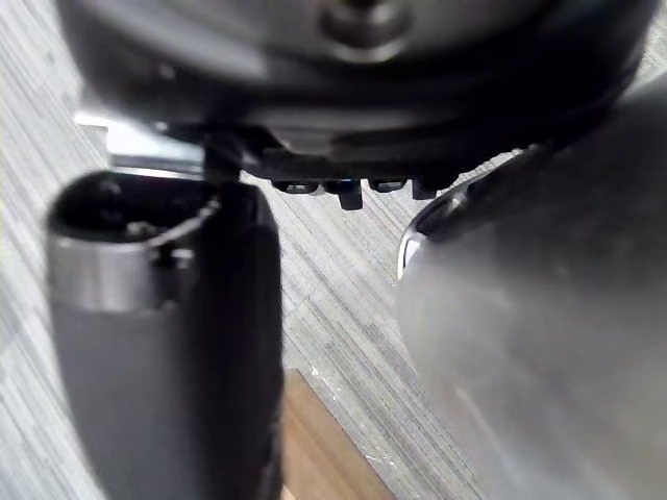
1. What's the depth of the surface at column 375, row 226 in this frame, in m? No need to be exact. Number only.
0.67
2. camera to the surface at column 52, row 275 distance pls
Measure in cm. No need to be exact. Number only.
5
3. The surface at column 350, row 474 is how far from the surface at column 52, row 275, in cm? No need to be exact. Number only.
79
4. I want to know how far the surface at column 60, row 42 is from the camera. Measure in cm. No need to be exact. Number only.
85
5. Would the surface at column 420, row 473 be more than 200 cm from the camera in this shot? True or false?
false
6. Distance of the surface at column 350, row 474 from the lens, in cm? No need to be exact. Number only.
69
